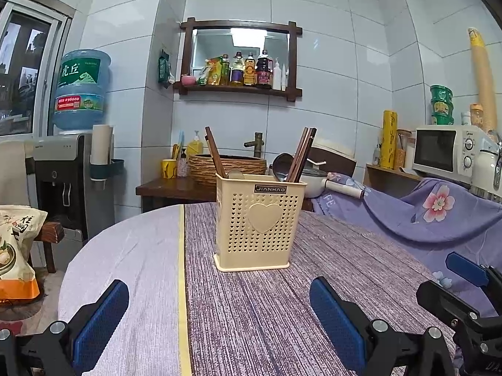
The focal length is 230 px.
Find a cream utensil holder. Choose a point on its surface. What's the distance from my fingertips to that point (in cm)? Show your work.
Where the fingertips would meet: at (219, 273), depth ≈ 13.1 cm
Cream utensil holder: at (259, 221), depth ≈ 34.9 cm
Forward = object depth - fingertip depth = 34.9 - 13.1 = 21.8 cm
Right of the fingertips ≈ 6.2 cm
Down from the fingertips ≈ -2.4 cm
Straight-line distance = sqrt(forward^2 + right^2 + down^2) = sqrt(21.8^2 + 6.2^2 + (-2.4)^2) = 22.8 cm
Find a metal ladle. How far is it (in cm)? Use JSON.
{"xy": [282, 166], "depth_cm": 38.8}
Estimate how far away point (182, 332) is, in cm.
23.2
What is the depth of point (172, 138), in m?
1.348
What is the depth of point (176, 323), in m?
0.245
